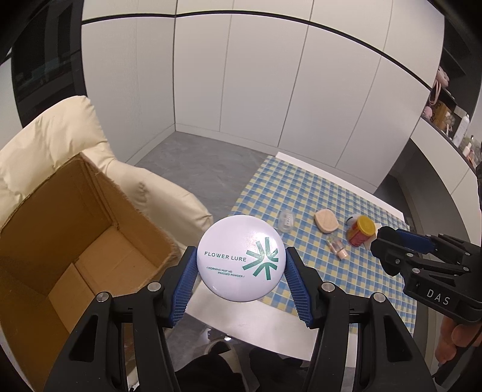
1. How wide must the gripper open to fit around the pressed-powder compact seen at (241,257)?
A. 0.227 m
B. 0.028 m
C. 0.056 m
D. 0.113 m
C
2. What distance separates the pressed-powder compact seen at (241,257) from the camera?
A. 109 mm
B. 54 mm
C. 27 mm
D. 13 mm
A
